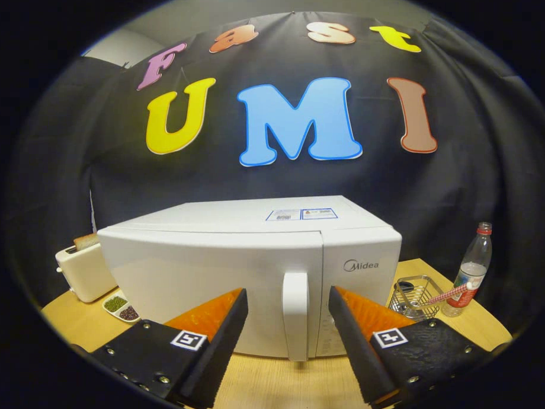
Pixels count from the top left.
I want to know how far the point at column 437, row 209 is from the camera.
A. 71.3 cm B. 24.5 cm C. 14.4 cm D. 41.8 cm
D

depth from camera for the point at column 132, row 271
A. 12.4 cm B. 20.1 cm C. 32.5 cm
B

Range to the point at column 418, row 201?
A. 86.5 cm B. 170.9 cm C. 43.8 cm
C

